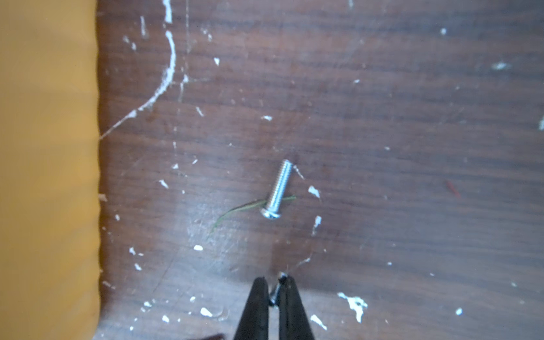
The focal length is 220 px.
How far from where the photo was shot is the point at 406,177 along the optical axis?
92 millimetres

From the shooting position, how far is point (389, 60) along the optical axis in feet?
0.271

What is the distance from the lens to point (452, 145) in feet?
0.291

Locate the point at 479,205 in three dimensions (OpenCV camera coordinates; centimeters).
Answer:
(8.7, 1.4, 9.4)

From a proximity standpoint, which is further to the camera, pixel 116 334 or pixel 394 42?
pixel 116 334

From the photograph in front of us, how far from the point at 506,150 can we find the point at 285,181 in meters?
0.088

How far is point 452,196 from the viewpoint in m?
0.093

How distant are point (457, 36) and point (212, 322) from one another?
0.518ft

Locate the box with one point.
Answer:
(24, 147)

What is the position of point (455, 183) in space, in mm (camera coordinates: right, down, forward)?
(76, 5, 92)

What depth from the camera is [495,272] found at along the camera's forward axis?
0.100 m

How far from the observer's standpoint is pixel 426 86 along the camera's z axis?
0.276 feet

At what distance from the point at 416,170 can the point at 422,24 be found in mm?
51

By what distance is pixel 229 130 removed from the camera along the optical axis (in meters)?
0.091

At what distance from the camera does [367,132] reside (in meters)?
0.089

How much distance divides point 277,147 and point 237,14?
49mm

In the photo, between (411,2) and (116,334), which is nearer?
(411,2)
